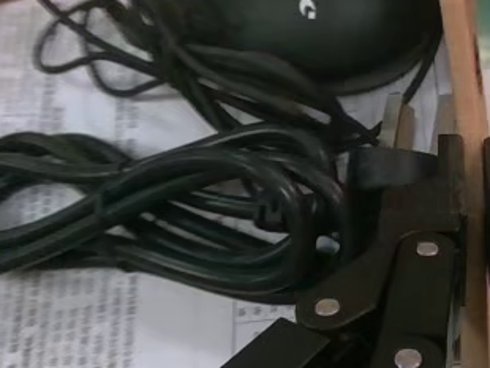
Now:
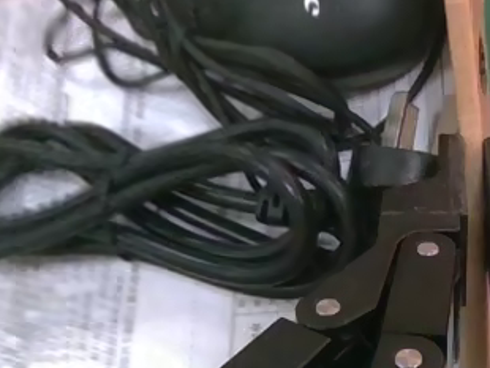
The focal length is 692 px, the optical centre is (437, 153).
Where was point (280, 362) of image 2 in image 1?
on the gripper
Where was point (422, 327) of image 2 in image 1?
on the gripper
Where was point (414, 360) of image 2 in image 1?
on the gripper
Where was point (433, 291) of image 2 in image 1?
on the gripper
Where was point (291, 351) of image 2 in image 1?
on the gripper
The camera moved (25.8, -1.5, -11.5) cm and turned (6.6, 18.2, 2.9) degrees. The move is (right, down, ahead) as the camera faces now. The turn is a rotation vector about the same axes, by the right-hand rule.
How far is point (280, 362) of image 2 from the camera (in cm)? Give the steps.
In image 1: it moves with the camera, so can't triangulate
Depth by eye ≈ 8.9 cm
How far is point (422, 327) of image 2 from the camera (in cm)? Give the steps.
In image 1: it moves with the camera, so can't triangulate
Depth by eye ≈ 9.4 cm
